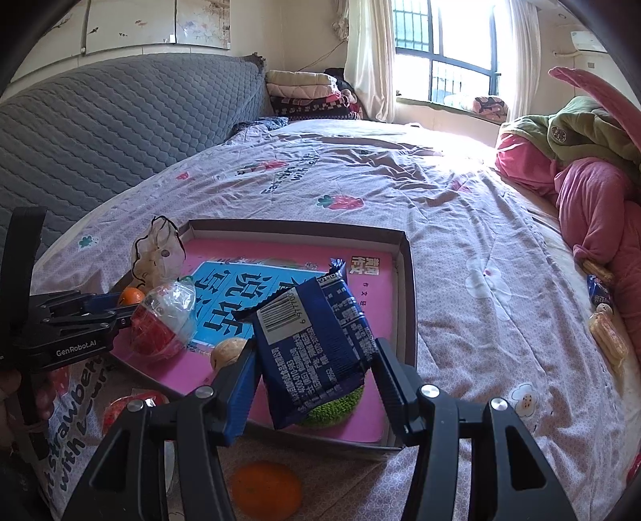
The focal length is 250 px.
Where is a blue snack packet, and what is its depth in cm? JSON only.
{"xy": [317, 346], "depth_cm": 10.2}
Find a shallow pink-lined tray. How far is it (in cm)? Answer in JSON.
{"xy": [181, 373], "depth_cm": 16.5}
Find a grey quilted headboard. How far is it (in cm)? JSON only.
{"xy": [188, 98], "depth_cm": 77.2}
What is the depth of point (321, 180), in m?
0.459
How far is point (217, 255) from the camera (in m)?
0.296
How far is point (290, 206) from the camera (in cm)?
38.9
